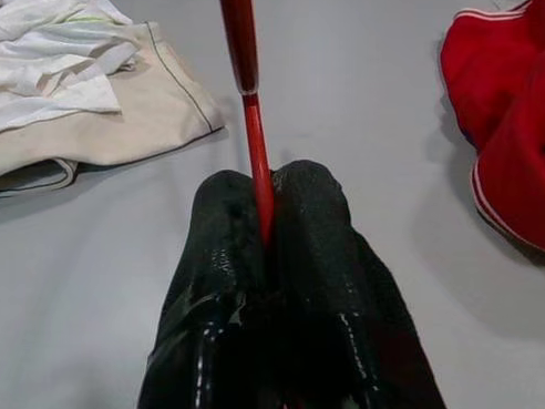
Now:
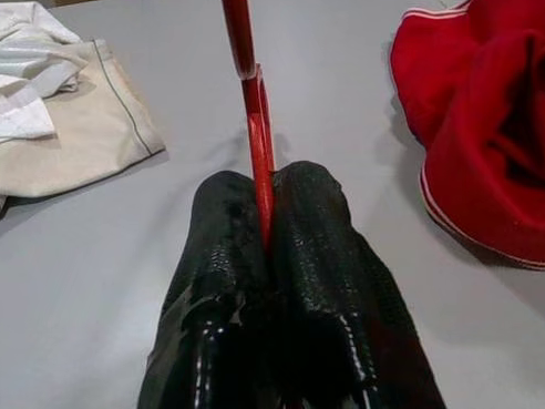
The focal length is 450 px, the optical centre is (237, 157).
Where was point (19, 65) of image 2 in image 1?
[88, 46]
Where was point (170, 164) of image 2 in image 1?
[229, 141]
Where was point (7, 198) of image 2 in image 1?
[78, 165]
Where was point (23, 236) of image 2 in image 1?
[97, 202]
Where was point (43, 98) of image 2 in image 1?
[107, 75]
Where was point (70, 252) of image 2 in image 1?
[141, 219]
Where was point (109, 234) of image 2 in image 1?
[175, 206]
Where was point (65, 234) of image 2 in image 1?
[135, 203]
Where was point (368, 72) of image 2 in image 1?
[418, 69]
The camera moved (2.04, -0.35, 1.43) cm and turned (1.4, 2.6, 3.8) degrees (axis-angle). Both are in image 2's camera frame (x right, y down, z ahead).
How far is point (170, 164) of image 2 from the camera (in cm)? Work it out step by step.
Match in image 1: (229, 141)
Lens distortion: small
Corrected for the turn = (229, 141) rotated by (-1.4, -2.6, -3.8) degrees = (208, 153)
Disparity in x = 208 − 170 = 38 px
Pixels from centre = 208 − 237 = -29 px
Depth = (focal length × move right − pixels from centre × move ahead) / disparity = (450 × 2.04 − (-29) × 1.43) / 38 = (918 − (-41.47)) / 38 = 959.47 / 38 = 25.2 cm
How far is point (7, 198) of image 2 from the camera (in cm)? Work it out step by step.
Match in image 1: (78, 165)
Lens distortion: small
Corrected for the turn = (78, 165) rotated by (-1.4, -2.6, -3.8) degrees = (56, 188)
Disparity in x = 56 − 7 = 49 px
Pixels from centre = 56 − 237 = -181 px
Depth = (focal length × move right − pixels from centre × move ahead) / disparity = (450 × 2.04 − (-181) × 1.43) / 49 = (918 − (-258.83)) / 49 = 1176.83 / 49 = 24.0 cm
